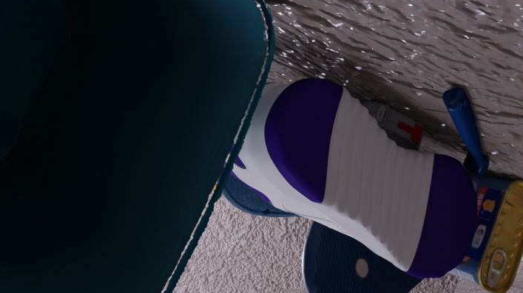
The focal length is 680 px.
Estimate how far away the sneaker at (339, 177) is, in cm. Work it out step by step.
Edges: (251, 118), (475, 230)
True size parallel to the image plane ≈ 18.1 cm
Apparent size = √((475 - 251)² + (230 - 118)²) = 250 px
Distance = focal length · true size / apparent size = 680 · 18.1 / 250 = 49.2 cm
